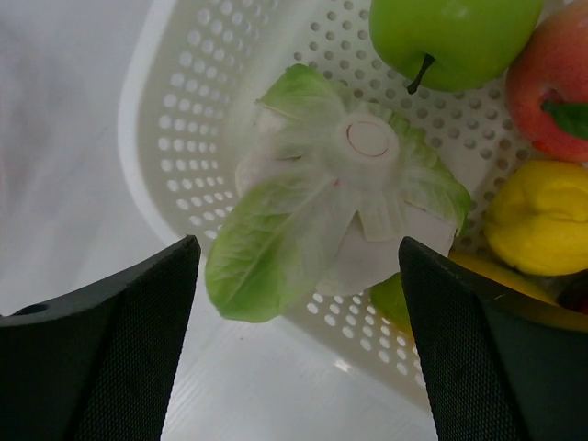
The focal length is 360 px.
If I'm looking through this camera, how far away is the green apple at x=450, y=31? Approximately 17 cm
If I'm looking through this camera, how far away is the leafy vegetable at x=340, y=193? Approximately 16 cm
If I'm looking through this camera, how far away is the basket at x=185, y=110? Approximately 21 cm
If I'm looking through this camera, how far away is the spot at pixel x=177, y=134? Approximately 21 cm
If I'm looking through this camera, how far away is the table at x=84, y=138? Approximately 29 cm
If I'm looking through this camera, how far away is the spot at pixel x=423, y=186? Approximately 17 cm
